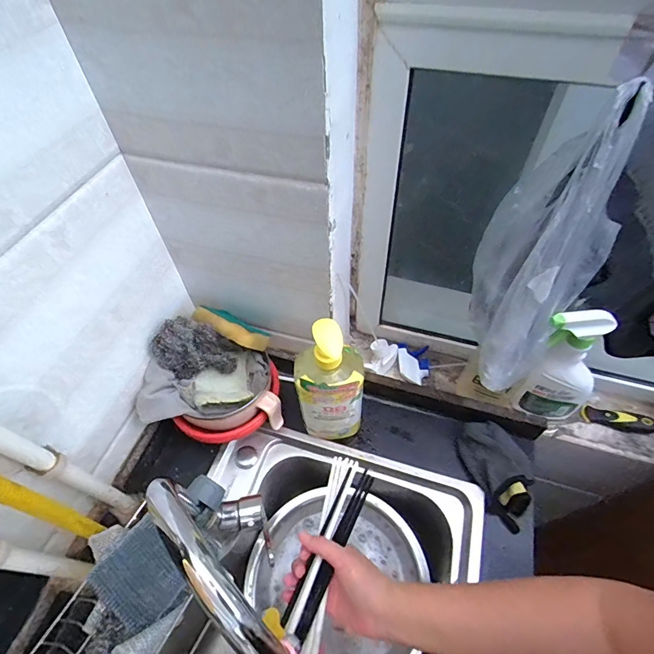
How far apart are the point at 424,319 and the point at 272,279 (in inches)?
14.62

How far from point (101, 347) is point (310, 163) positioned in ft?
1.147

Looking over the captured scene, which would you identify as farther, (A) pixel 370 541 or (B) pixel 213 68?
(A) pixel 370 541

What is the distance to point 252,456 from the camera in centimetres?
64.3

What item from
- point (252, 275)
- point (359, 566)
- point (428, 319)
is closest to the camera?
point (359, 566)

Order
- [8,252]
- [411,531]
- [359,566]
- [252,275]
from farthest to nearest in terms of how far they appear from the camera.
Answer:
[411,531]
[252,275]
[359,566]
[8,252]

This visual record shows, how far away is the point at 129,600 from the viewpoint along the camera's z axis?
0.400 metres

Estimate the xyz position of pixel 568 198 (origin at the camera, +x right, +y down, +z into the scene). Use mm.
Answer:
(242, -129, 390)

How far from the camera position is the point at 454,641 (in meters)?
0.358

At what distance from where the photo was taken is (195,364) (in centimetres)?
58.4

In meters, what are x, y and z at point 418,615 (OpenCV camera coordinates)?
(0.088, 0.276, 0.373)

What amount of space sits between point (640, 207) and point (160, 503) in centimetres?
126.3

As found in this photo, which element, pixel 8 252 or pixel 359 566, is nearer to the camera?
pixel 8 252

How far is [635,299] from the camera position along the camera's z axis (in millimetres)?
537

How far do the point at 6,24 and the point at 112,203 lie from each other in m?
0.172

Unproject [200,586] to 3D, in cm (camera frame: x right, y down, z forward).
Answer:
(-8.3, 17.1, 25.7)

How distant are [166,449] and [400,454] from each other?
0.380 m

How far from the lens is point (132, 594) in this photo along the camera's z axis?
40.0cm

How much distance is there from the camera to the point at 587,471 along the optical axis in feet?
2.315

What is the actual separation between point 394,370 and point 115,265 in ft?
1.587

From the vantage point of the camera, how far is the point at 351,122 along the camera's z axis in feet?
1.422

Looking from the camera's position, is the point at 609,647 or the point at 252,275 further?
the point at 252,275

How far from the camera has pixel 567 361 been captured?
548mm
